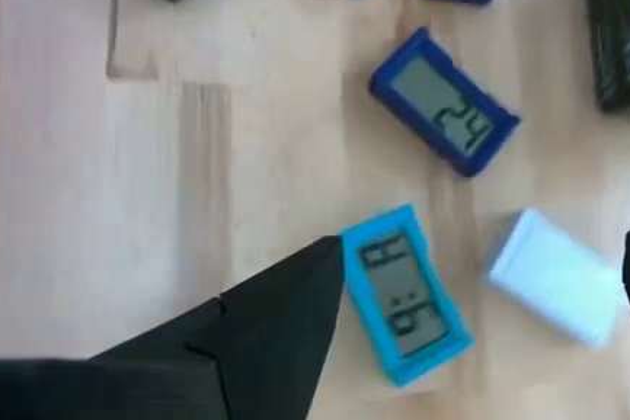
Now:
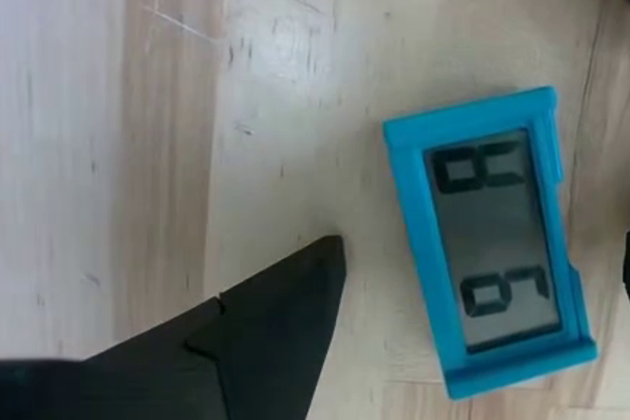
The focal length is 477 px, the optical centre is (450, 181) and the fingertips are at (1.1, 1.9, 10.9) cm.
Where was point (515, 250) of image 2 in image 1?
[412, 294]
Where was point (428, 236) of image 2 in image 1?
[365, 294]
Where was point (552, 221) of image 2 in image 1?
[429, 273]
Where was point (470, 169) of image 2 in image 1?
[380, 254]
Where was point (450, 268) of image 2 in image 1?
[380, 310]
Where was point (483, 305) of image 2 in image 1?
[403, 329]
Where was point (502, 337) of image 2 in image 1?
[418, 347]
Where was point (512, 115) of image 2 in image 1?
[396, 221]
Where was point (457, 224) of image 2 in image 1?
[379, 284]
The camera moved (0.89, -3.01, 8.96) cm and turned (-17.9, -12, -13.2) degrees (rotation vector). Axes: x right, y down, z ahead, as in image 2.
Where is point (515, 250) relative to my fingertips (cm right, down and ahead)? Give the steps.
In image 1: (412, 294)
Lens distortion: small
With the camera's turn undone = (412, 294) rotated by (17.9, 12, 13.2) degrees = (505, 144)
Shift in y = 144 - 250 = -106 px
Pixels from centre = 144 - 181 = -37 px
Depth = (focal length × move down - pixels from centre × move ahead) / shift = (477 × (-3.01) - (-37) × 8.96) / (-106) = (-1435.77 - (-331.52)) / (-106) = -1104.25 / (-106) = 10.4 cm
Right of the camera = (x - centre x) × depth / focal length = (515 - 450) × 10.4 / 477 = 1.4 cm
Down from the camera = (y - centre y) × depth / focal length = (250 - 181) × 10.4 / 477 = 1.5 cm
From the fingertips = (right, down, depth) - fingertips = (1.4, 1.5, 10.4) - (1.1, 1.9, 10.9) = (0.3, -0.4, -0.5) cm
Between the fingers? yes
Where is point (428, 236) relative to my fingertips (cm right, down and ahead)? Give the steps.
In image 1: (365, 294)
Lens distortion: small
With the camera's turn undone = (365, 294) rotated by (17.9, 12, 13.2) degrees = (461, 133)
Shift in y = 133 - 236 = -103 px
Pixels from centre = 133 - 181 = -48 px
Depth = (focal length × move down - pixels from centre × move ahead) / shift = (477 × (-3.01) - (-48) × 8.96) / (-103) = (-1435.77 - (-430.08)) / (-103) = -1005.69 / (-103) = 9.8 cm
Right of the camera = (x - centre x) × depth / focal length = (428 - 450) × 9.8 / 477 = -0.5 cm
Down from the camera = (y - centre y) × depth / focal length = (236 - 181) × 9.8 / 477 = 1.1 cm
From the fingertips = (right, down, depth) - fingertips = (-0.5, 1.1, 9.8) - (1.1, 1.9, 10.9) = (-1.6, -0.8, -1.1) cm
Between the fingers? maybe
